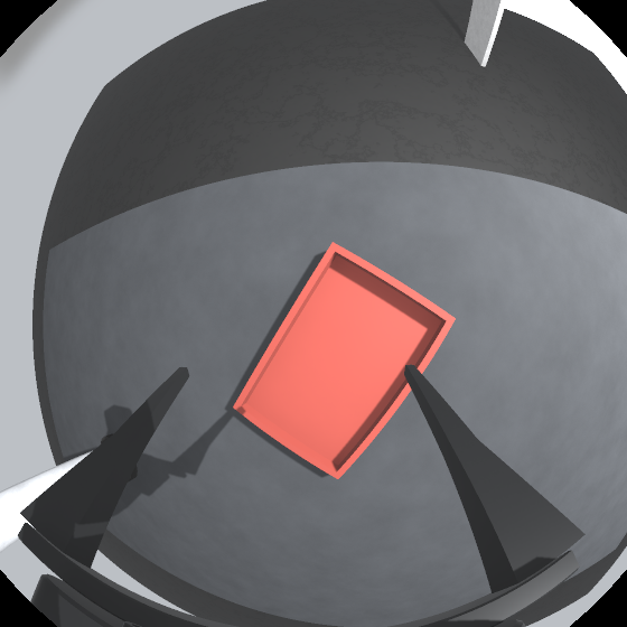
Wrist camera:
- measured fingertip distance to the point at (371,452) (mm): 180
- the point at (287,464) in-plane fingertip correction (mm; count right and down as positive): [-20, 180]
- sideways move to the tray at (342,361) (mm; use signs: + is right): 36
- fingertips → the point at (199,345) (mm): 203
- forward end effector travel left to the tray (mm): 111
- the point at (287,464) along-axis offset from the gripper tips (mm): 78
